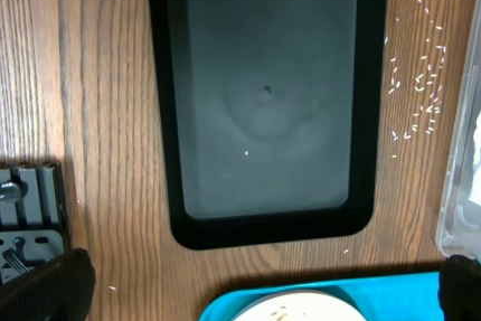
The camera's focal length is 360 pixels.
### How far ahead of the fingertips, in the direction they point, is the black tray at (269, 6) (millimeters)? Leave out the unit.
264

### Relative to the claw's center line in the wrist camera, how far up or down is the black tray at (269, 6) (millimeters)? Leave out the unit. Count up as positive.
+39

